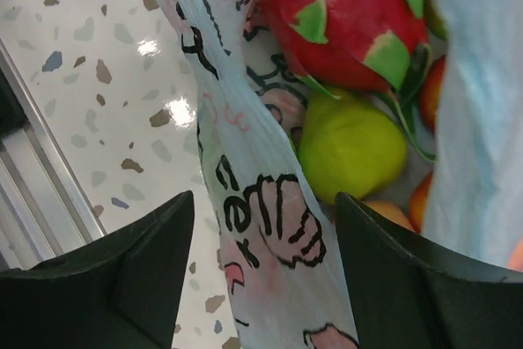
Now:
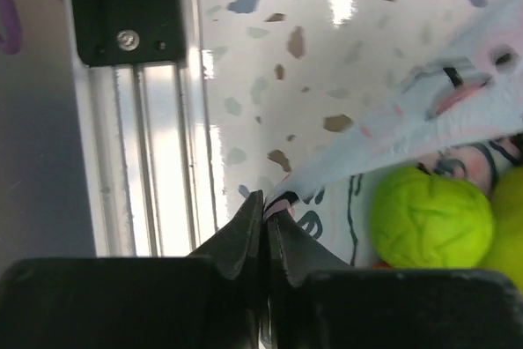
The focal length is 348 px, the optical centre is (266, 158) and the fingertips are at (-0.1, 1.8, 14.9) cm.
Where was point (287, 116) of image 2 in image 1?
[121, 130]
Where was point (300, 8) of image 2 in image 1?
[93, 46]
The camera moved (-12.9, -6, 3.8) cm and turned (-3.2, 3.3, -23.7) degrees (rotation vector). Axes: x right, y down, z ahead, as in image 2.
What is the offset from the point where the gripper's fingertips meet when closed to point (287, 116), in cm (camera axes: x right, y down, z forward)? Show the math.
In image 1: (121, 130)
Lens distortion: small
With the camera's turn undone = (121, 130) rotated by (3.2, -3.3, 23.7) degrees = (124, 48)
Shift in x = 124 − 287 = -163 px
Pixels from centre = 124 − 266 = -142 px
Depth = (focal length × move right − pixels from centre × move ahead) ÷ shift = (348 × (-12.9) − (-142) × 3.8) ÷ (-163) = (-4489.2 − (-539.6)) ÷ (-163) = -3949.6 ÷ (-163) = 24.2 cm
Right of the camera = (x − centre x) × depth ÷ focal length = (287 − 266) × 24.2 ÷ 348 = 1.5 cm
Down from the camera = (y − centre y) × depth ÷ focal length = (116 − 158) × 24.2 ÷ 348 = -2.9 cm
Offset = (right, down, depth) − fingertips = (1.5, -2.9, 24.2) − (-0.1, 1.8, 14.9) = (1.6, -4.7, 9.3) cm
Between the fingers? no
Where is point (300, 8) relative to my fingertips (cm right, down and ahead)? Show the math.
In image 1: (93, 46)
Lens distortion: small
With the camera's turn undone = (93, 46) rotated by (3.2, -3.3, 23.7) degrees = (131, -47)
Shift in x = 131 − 300 = -169 px
Pixels from centre = 131 − 266 = -135 px
Depth = (focal length × move right − pixels from centre × move ahead) ÷ shift = (348 × (-12.9) − (-135) × 3.8) ÷ (-169) = (-4489.2 − (-513)) ÷ (-169) = -3976.2 ÷ (-169) = 23.5 cm
Right of the camera = (x − centre x) × depth ÷ focal length = (300 − 266) × 23.5 ÷ 348 = 2.3 cm
Down from the camera = (y − centre y) × depth ÷ focal length = (8 − 158) × 23.5 ÷ 348 = -10.1 cm
Offset = (right, down, depth) − fingertips = (2.3, -10.1, 23.5) − (-0.1, 1.8, 14.9) = (2.4, -11.9, 8.6) cm
Between the fingers? no
